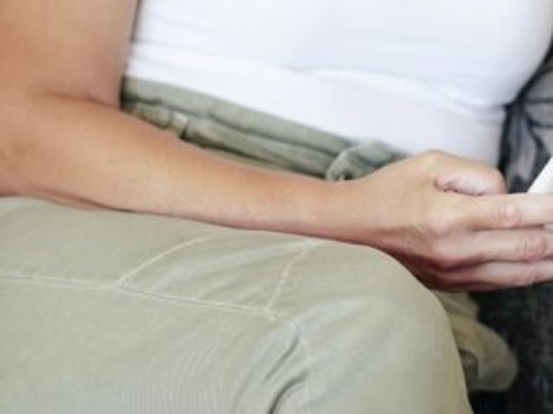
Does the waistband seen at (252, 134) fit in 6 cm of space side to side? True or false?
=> True.
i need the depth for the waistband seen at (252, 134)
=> Close to 1.912 m.
